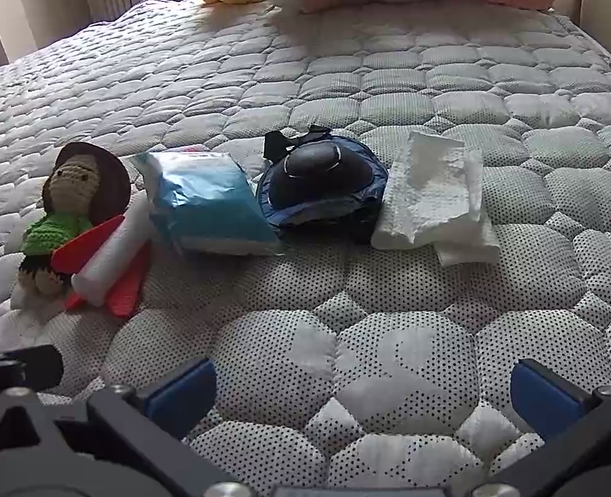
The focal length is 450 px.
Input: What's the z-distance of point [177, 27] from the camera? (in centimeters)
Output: 93.0
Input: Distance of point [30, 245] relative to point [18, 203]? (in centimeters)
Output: 19.4
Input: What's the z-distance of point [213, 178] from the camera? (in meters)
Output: 0.295
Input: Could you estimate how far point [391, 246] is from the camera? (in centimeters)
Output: 26.6
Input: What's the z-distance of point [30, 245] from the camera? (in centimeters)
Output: 30.9
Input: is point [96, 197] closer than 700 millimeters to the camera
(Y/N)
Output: Y.
